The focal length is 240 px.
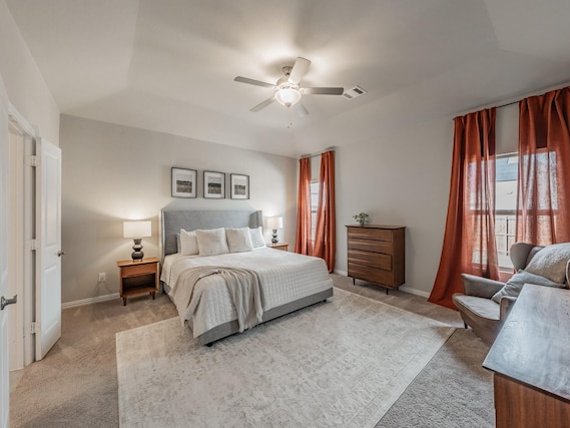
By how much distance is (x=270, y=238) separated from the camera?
5.70 metres

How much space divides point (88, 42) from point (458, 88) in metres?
4.07

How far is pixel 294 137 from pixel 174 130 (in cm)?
250

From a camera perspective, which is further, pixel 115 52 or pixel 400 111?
pixel 400 111

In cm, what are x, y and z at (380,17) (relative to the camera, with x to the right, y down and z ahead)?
(83, -170, 208)

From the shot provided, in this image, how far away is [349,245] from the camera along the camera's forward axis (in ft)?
14.4

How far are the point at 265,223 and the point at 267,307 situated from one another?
265cm

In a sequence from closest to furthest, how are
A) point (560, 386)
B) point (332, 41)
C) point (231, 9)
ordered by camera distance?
point (560, 386)
point (231, 9)
point (332, 41)

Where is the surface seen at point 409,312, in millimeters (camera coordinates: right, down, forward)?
(1665, 1312, 3209)

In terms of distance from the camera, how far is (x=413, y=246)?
396 cm

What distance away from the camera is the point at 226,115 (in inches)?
171

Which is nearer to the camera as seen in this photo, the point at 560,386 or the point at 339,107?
the point at 560,386

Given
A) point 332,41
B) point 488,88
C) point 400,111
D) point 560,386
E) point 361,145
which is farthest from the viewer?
point 361,145

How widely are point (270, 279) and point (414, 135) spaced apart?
321 cm

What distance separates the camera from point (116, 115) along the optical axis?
3728 millimetres

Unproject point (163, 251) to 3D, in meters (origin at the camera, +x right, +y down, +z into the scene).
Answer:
(-2.00, 0.62, 4.05)

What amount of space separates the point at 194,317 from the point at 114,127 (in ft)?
10.8

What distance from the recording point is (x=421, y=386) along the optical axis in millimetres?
1880

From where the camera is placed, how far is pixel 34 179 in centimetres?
225

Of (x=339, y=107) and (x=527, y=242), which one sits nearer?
(x=527, y=242)

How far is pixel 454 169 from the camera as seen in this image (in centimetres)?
337

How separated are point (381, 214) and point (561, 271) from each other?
8.20 ft

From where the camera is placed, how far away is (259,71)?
294 centimetres
